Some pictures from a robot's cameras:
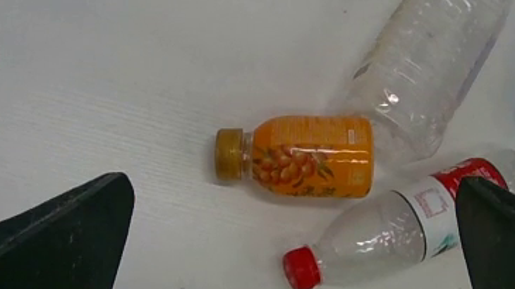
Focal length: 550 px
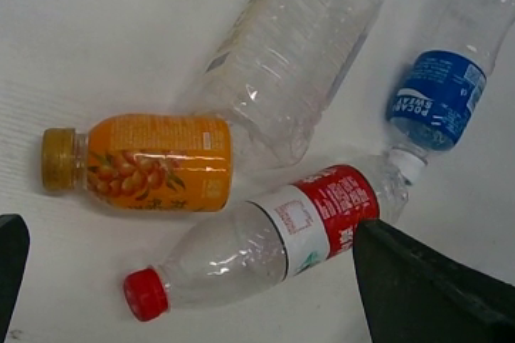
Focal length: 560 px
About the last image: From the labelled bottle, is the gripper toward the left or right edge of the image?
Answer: Right.
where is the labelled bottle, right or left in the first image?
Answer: Right.
